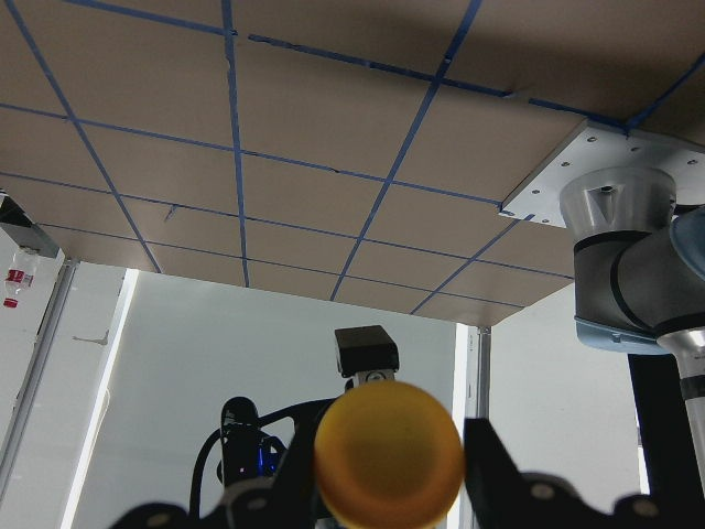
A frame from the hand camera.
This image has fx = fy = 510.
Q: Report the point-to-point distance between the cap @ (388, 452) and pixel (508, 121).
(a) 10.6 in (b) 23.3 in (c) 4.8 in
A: b
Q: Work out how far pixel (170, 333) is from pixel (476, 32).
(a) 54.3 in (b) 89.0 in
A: b
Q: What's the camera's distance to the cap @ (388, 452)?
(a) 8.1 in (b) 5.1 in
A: b
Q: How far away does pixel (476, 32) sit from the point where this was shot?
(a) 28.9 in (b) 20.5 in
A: b
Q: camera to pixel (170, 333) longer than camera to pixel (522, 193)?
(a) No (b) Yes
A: b
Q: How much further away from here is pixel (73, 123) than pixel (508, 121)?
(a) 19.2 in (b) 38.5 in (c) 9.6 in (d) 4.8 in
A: d
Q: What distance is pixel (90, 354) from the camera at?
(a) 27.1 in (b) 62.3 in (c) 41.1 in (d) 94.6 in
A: d
